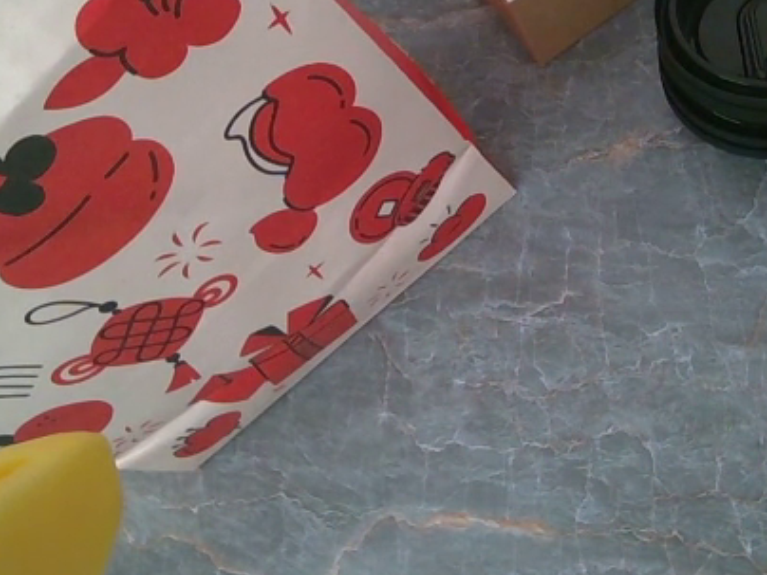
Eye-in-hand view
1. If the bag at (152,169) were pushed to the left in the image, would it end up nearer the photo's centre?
No.
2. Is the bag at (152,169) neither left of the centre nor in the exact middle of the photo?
No.
